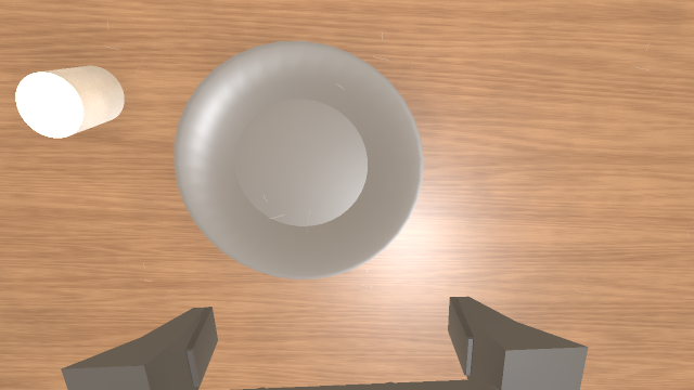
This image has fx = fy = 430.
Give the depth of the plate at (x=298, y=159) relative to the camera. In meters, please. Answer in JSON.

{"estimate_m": 0.263}

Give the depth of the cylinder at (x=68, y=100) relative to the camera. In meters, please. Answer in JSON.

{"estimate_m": 0.211}

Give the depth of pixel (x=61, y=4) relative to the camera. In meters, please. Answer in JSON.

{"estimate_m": 0.235}

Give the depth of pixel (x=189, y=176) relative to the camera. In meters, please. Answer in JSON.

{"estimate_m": 0.255}

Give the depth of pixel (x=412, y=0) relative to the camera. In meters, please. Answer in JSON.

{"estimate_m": 0.236}

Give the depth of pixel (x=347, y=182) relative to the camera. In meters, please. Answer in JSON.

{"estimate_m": 0.269}

